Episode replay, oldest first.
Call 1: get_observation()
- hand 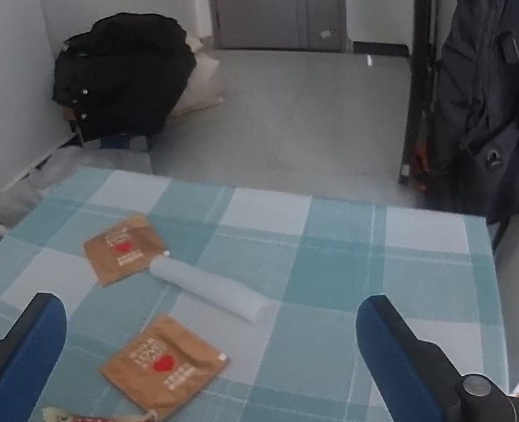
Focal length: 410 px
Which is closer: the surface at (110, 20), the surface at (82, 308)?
the surface at (82, 308)
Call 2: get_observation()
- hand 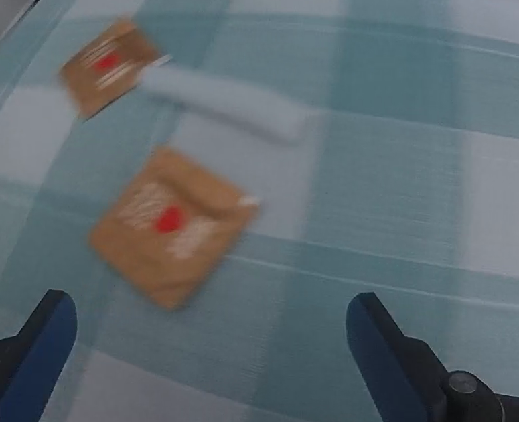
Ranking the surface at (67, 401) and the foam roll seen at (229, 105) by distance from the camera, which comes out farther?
the foam roll seen at (229, 105)
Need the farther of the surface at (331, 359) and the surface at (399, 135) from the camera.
the surface at (399, 135)
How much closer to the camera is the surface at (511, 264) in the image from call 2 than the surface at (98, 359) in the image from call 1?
10.1cm
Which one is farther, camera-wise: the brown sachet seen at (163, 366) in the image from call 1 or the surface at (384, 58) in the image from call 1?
the surface at (384, 58) in the image from call 1
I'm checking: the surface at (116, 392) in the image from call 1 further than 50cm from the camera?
nope
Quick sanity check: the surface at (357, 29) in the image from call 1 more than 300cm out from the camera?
nope
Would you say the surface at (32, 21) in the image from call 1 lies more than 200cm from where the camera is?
nope
